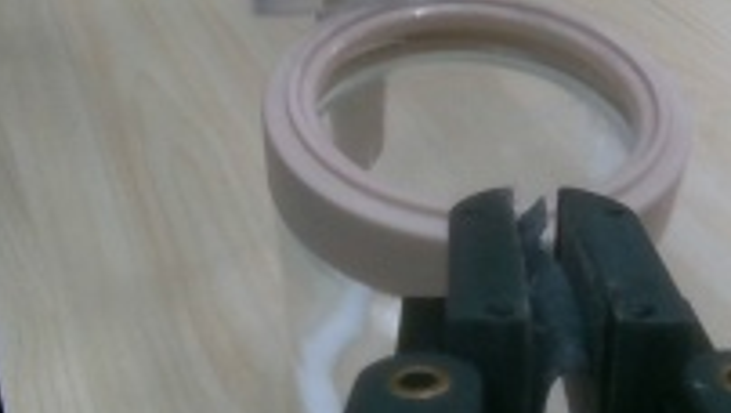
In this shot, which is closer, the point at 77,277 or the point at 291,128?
the point at 291,128

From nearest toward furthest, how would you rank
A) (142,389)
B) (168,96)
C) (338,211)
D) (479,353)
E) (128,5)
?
(479,353) < (338,211) < (142,389) < (168,96) < (128,5)

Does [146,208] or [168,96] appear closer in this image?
[146,208]

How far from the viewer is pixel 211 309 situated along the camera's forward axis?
0.751 feet

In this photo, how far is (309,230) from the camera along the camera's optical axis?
136mm

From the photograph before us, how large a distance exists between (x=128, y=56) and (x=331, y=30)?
18.3 cm

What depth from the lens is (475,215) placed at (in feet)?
0.317

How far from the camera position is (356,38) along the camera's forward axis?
0.526 feet

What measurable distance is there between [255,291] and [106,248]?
4.9 cm

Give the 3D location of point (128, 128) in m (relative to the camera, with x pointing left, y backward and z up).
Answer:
(0.082, -0.289, 0.027)

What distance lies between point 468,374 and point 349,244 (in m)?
0.057

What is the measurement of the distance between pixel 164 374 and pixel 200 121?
4.30 inches

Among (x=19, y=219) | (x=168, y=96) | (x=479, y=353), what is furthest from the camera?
(x=168, y=96)

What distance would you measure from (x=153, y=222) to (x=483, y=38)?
0.436ft

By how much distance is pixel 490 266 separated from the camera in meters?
0.084

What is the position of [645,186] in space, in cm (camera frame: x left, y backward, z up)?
(-4.3, -11.6, 0.3)

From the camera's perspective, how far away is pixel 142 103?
299mm

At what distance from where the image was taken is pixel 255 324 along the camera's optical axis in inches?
8.86

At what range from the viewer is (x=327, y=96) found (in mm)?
157

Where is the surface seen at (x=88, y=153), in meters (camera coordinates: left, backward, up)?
(0.093, -0.279, 0.018)

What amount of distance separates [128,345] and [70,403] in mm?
20

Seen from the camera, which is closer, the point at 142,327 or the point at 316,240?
the point at 316,240

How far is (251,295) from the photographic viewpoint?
0.233 meters
